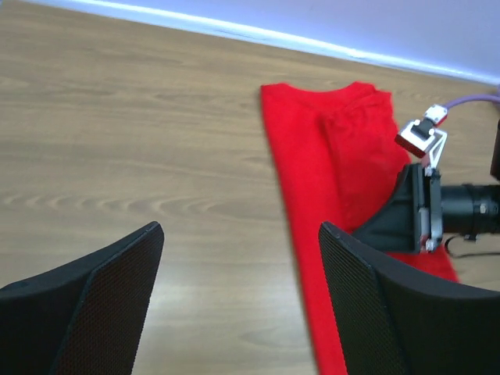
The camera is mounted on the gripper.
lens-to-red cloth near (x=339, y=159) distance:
442mm
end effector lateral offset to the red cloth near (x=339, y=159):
Right by 133mm
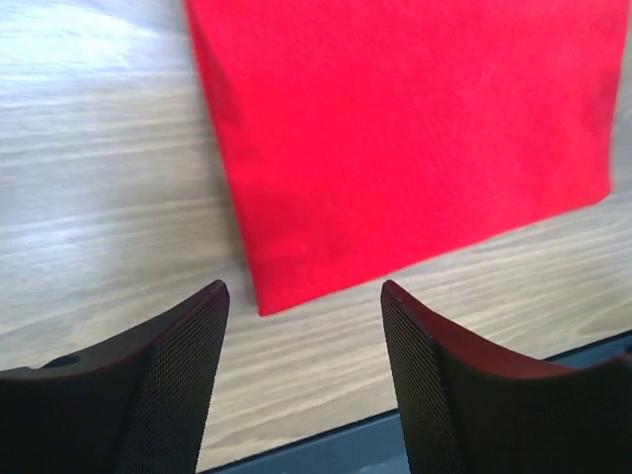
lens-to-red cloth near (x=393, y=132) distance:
196mm
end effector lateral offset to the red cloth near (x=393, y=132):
Right by 44mm
